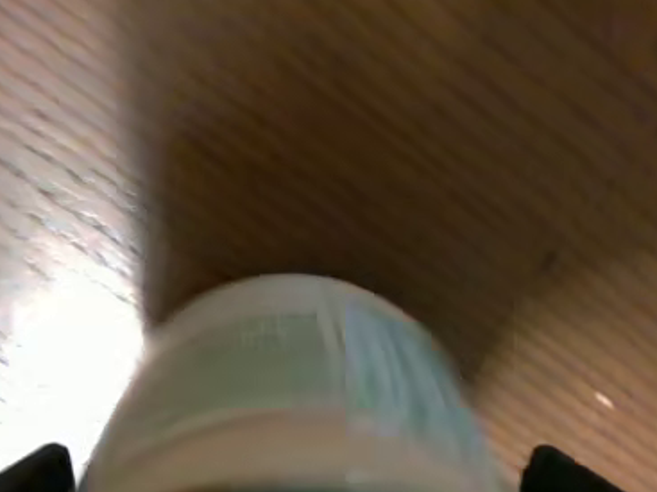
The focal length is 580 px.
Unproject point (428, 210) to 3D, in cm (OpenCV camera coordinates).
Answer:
(1.9, -0.7, 11.3)

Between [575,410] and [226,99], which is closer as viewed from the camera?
[226,99]

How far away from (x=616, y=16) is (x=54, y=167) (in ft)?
0.336

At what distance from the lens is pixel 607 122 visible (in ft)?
0.368

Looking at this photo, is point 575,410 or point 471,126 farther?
point 575,410

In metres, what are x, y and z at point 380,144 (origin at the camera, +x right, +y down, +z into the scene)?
(0.009, -0.018, 0.108)

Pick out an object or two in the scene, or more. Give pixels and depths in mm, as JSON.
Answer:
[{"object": "white-and-green jar", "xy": [298, 396], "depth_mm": 73}]

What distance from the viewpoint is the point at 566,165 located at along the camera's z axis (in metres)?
0.114

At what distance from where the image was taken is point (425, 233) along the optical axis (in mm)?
115

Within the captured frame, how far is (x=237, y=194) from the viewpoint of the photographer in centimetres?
10.8

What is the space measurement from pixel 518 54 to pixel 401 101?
0.022 metres

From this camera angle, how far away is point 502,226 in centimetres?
11.6

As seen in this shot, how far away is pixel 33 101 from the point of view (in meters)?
0.098

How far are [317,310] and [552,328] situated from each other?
0.058 metres

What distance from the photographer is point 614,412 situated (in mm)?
136

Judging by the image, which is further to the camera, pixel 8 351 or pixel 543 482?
pixel 8 351

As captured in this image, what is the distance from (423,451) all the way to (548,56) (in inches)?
2.89

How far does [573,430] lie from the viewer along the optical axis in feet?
0.447
